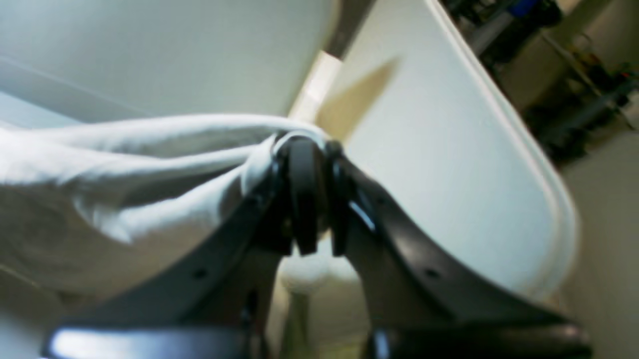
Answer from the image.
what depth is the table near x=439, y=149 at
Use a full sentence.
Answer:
Measured from the camera, the table near x=439, y=149 is 32.1 centimeters away.
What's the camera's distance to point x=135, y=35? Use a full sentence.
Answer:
The distance between the lens and point x=135, y=35 is 40.0 centimeters.
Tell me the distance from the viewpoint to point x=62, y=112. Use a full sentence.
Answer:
Looking through the camera, point x=62, y=112 is about 52.6 centimeters away.
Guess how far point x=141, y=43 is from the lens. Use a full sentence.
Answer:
Measured from the camera, point x=141, y=43 is 40.7 centimeters away.
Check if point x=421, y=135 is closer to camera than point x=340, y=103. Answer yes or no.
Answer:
yes
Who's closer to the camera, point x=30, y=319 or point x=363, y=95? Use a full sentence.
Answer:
Of point x=30, y=319 and point x=363, y=95, the one in front from the camera's view is point x=30, y=319.
